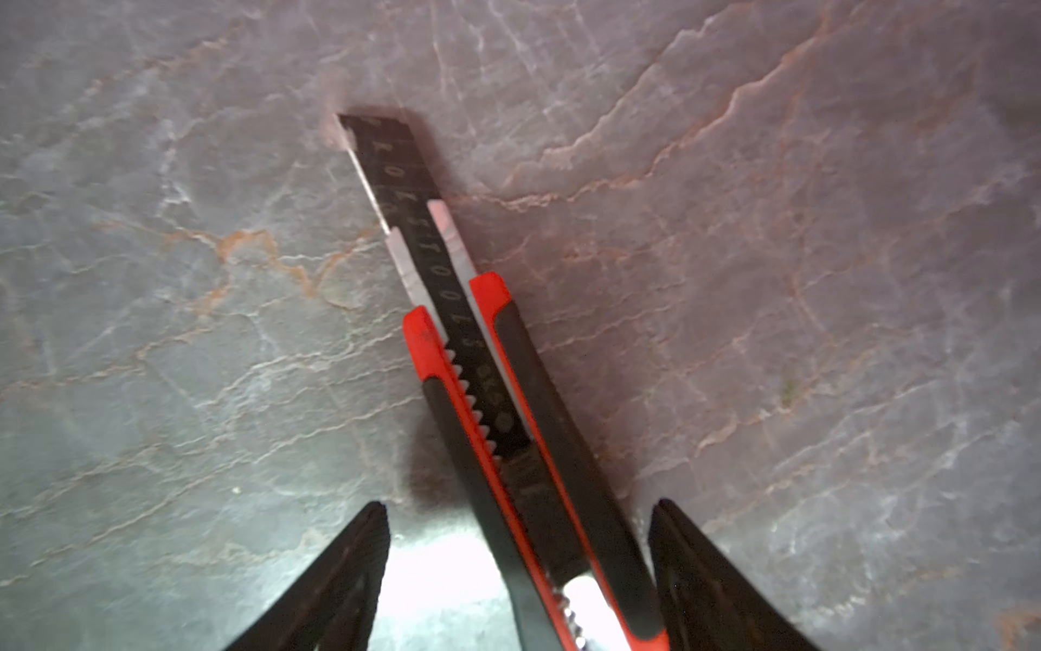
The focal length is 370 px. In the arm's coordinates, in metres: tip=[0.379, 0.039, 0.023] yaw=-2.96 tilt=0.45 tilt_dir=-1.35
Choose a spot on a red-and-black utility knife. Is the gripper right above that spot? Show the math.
Red-and-black utility knife: at (587, 600)
Spot straight below the gripper: (510, 525)
Error right in the picture ≈ 0.020 m
Error up in the picture ≈ -0.018 m
Picture right, in the arm's axes = (cos(yaw), sin(yaw)) = (cos(-2.96), sin(-2.96)) = (-0.984, -0.181)
Picture up, in the arm's axes = (-sin(yaw), cos(yaw)) = (0.181, -0.984)
Move = error right × picture right + error up × picture up = 0.020 × (-0.984, -0.181) + (-0.018) × (0.181, -0.984) = (-0.023, 0.014) m
Target = tip + move = (0.379, 0.039) + (-0.023, 0.014) = (0.356, 0.053) m
Distance to move = √((-0.023)² + 0.014²) = 0.027 m
Lined up (within 0.02 m)? 0.027 ≥ 0.02, so no
